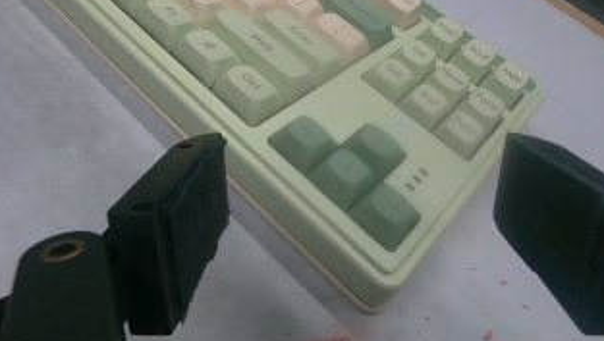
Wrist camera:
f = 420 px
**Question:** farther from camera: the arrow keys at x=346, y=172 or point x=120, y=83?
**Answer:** Point x=120, y=83, it's more distant.

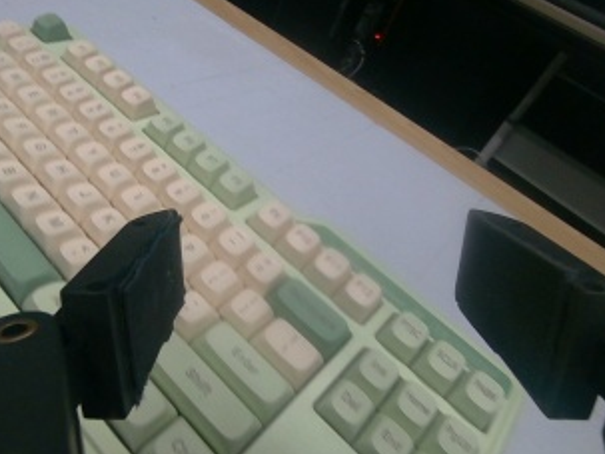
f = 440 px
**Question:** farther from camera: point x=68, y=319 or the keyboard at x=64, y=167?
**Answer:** The keyboard at x=64, y=167, it's more distant.

